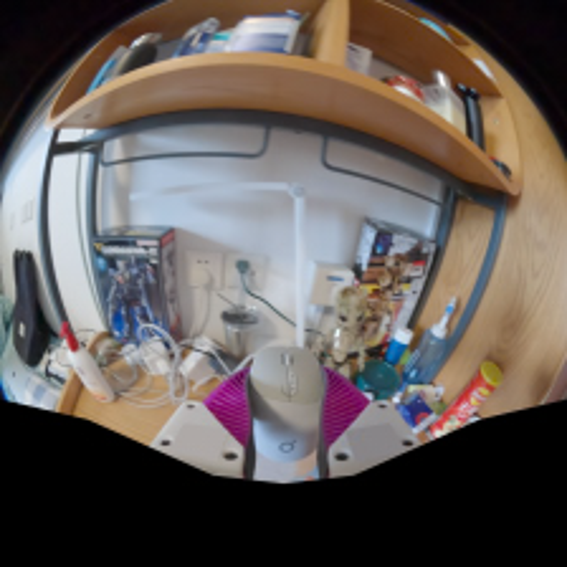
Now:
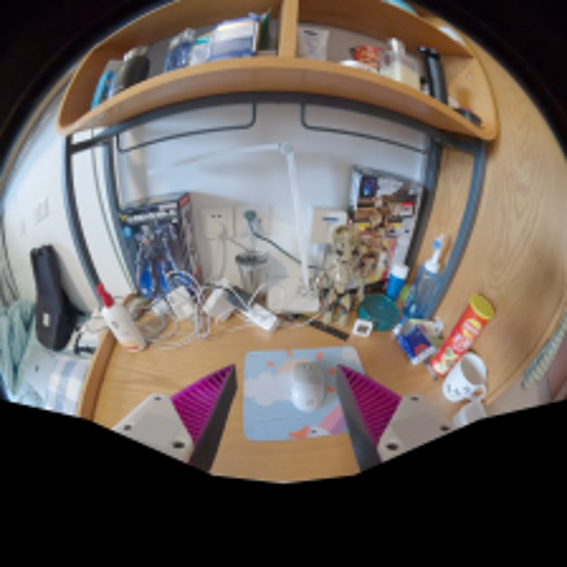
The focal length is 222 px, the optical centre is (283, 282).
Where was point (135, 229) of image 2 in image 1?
[109, 262]
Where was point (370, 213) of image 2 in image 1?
[380, 274]
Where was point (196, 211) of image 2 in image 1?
[180, 252]
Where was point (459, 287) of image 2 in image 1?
[465, 351]
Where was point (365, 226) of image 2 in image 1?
[373, 288]
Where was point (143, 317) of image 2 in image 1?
[113, 363]
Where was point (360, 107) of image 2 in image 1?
[391, 150]
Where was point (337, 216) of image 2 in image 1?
[343, 275]
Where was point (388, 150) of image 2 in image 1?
[403, 202]
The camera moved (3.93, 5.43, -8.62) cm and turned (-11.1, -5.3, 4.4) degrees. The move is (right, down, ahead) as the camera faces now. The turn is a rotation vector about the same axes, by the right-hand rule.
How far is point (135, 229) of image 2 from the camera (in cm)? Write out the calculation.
Same point in image 1: (109, 262)
Lens distortion: too large to triangulate
Estimated depth ≈ 51.3 cm
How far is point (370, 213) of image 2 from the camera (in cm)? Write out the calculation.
Same point in image 1: (380, 274)
Lens distortion: too large to triangulate
Estimated depth ≈ 56.1 cm
